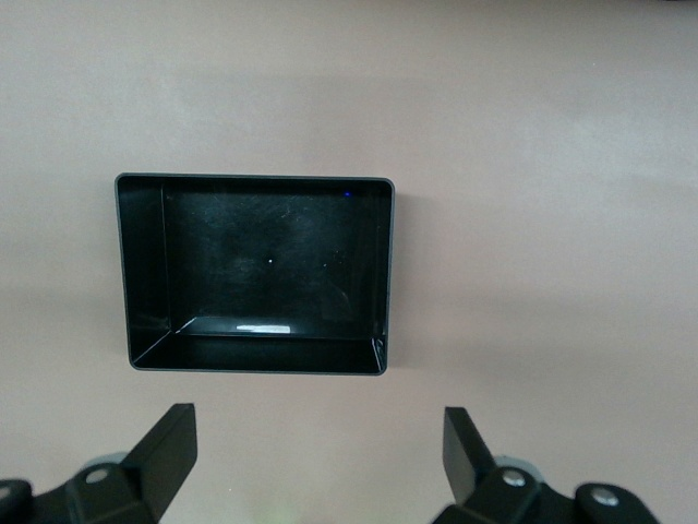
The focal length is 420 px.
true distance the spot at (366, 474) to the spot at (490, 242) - 16 inches.
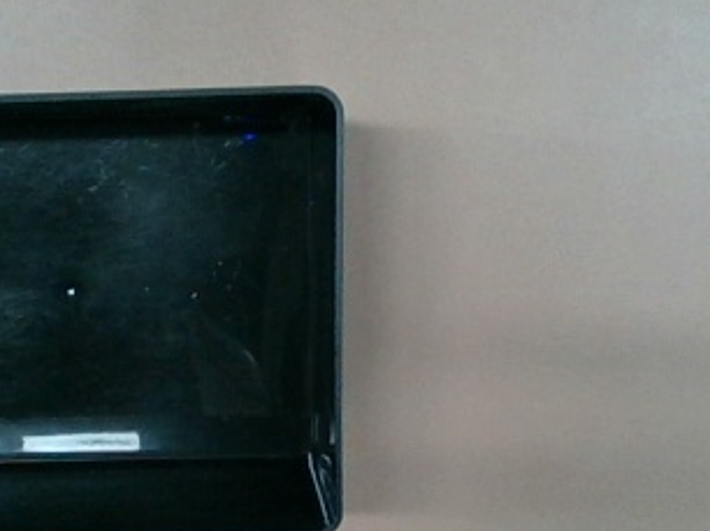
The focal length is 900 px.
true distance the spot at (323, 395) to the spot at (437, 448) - 4 inches.
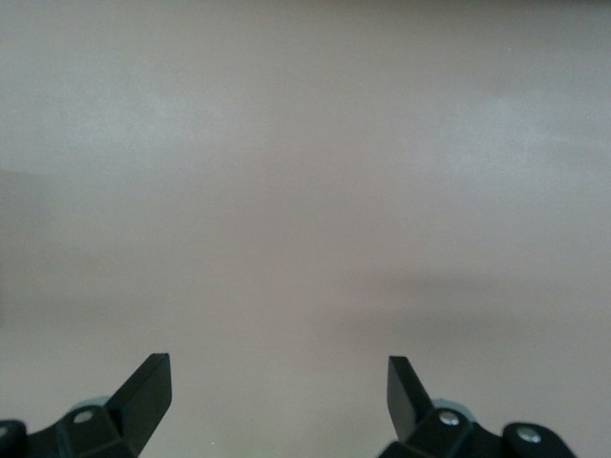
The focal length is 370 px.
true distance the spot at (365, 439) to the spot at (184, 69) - 27 inches.
